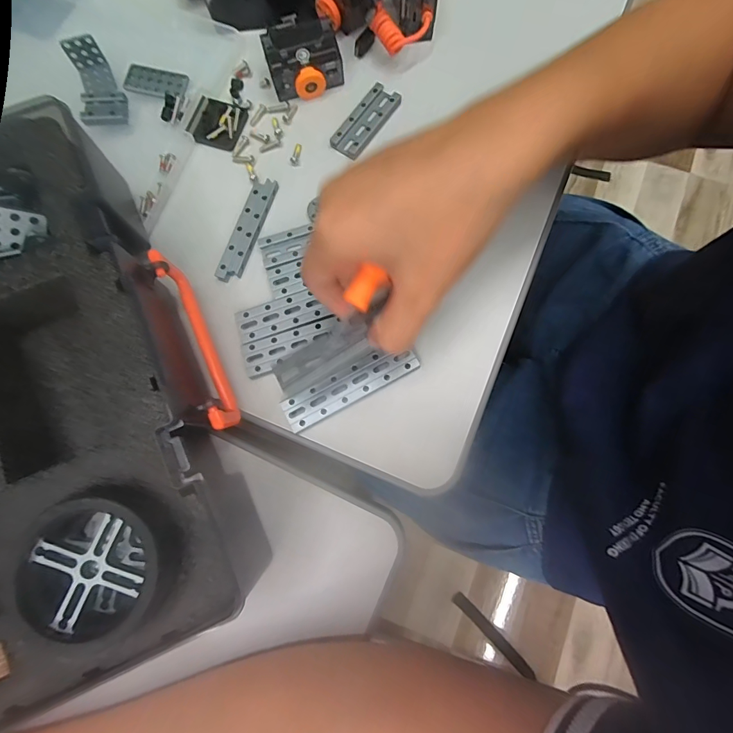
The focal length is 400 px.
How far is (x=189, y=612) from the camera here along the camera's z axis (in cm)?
19.6

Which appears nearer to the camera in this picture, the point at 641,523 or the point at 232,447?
the point at 641,523

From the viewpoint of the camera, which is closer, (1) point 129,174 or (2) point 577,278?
(1) point 129,174

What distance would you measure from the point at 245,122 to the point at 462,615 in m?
0.879

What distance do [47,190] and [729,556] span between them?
1.326ft

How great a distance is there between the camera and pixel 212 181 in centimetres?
31.9

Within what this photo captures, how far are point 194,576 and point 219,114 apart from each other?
0.331 meters

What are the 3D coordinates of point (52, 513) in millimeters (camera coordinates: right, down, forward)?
(-138, 65, 178)

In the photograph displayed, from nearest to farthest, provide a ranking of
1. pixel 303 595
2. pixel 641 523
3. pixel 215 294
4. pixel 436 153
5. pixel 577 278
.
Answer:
pixel 436 153
pixel 641 523
pixel 303 595
pixel 215 294
pixel 577 278

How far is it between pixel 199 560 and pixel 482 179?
219mm

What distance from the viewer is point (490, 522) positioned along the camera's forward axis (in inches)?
16.30

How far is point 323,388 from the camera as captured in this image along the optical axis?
0.272 m

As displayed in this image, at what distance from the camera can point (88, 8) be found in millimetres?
339

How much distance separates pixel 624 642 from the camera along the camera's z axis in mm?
176

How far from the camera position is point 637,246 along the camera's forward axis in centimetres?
44.2

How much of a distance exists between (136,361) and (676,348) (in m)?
0.330

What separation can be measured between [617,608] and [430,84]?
1.235ft

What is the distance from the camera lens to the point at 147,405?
0.210m

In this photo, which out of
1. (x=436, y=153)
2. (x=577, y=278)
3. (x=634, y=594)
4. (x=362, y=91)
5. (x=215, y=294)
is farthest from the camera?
(x=577, y=278)

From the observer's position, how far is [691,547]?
20.0 centimetres

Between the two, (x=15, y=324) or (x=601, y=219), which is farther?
(x=601, y=219)

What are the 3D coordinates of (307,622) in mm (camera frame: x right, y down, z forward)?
(-37, 158, 249)

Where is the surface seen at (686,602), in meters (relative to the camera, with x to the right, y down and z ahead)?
(0.146, 0.108, 0.184)
